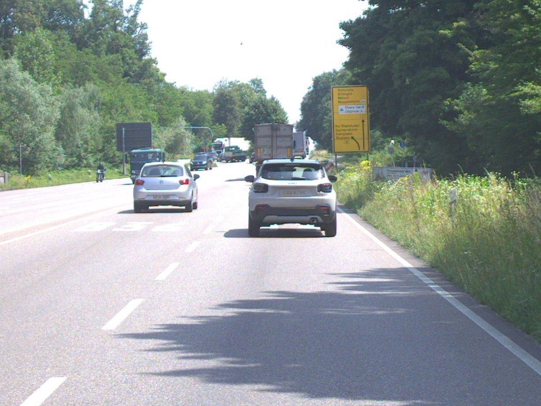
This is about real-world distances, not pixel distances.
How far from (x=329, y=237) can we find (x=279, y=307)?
47.4ft

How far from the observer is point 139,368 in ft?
37.5

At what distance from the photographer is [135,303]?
16.7 meters

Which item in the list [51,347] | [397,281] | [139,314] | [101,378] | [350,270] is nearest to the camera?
[101,378]

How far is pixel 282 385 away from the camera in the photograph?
10.5 metres

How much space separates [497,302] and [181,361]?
197 inches

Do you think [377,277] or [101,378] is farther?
[377,277]

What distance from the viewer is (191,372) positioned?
441 inches

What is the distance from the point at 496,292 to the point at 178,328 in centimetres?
375

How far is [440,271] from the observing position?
21490 mm

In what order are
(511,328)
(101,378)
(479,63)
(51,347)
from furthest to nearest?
(479,63)
(511,328)
(51,347)
(101,378)

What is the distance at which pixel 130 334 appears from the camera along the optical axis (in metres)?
13.6

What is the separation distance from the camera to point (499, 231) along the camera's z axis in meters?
19.3

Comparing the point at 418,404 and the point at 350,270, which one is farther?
the point at 350,270

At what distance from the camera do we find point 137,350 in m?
12.4

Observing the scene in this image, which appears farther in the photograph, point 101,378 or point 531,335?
point 531,335

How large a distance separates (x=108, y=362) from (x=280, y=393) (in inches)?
81.3

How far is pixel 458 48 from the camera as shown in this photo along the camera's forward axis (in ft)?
253

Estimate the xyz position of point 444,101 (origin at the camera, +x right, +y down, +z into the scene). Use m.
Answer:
(8.88, -5.13, 76.78)

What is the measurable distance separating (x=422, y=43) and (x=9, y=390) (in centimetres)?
6857

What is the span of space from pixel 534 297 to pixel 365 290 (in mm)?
4696

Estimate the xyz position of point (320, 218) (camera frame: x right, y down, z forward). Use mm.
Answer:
(958, 298, 28980)

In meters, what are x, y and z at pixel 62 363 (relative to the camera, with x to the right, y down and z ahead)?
(-1.59, 1.22, 11.64)
